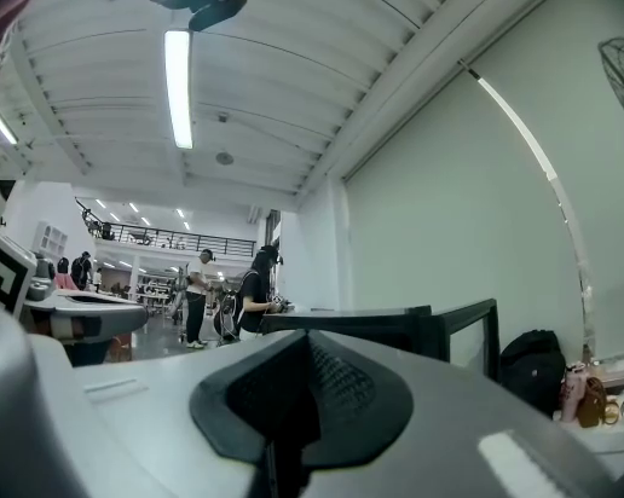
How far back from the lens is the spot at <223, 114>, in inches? 59.6 in
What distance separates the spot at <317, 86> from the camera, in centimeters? 134.7 cm
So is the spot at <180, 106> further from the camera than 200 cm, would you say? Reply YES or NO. NO
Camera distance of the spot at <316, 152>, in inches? 87.1 in
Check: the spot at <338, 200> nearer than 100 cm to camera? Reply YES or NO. NO
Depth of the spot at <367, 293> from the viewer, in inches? 67.9 in
